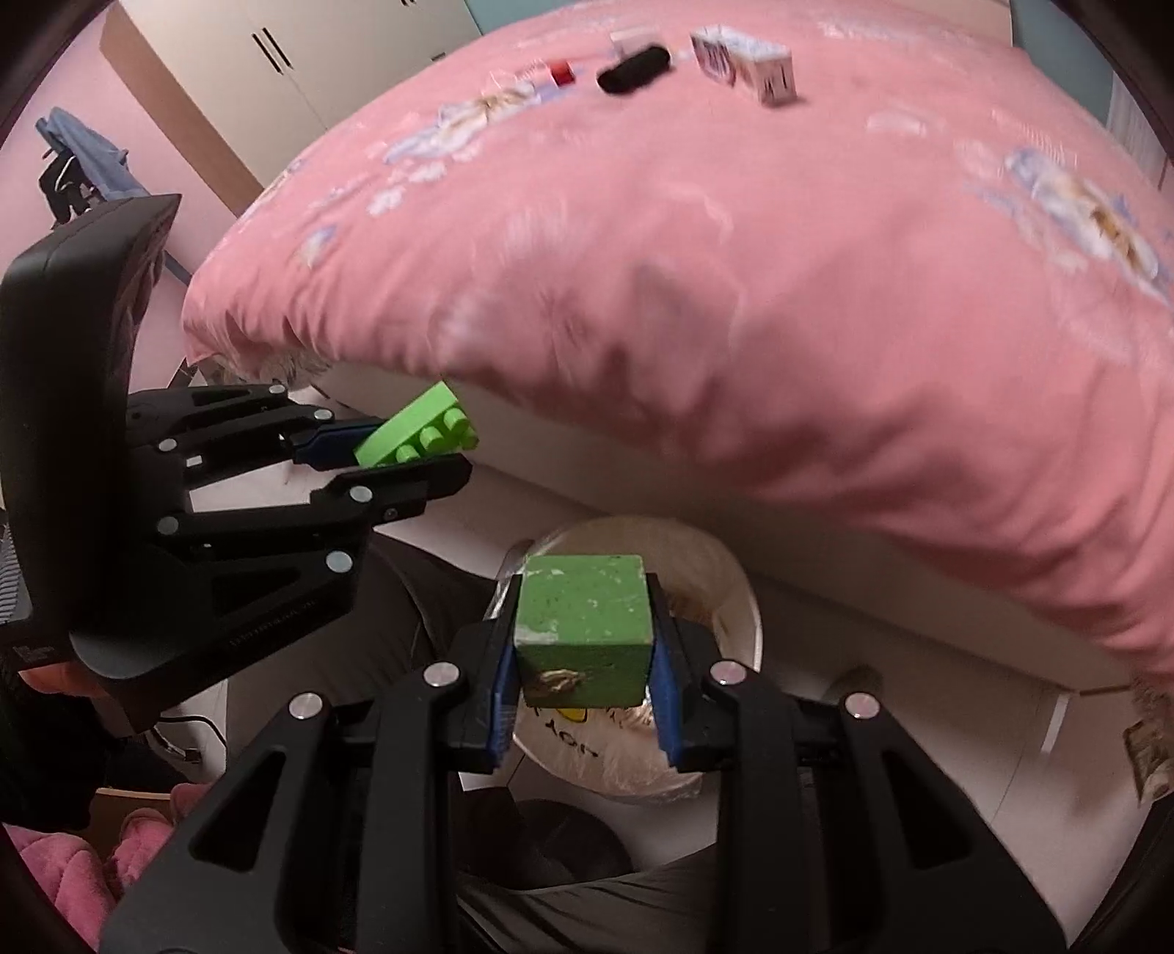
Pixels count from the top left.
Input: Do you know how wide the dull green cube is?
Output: about 29 mm
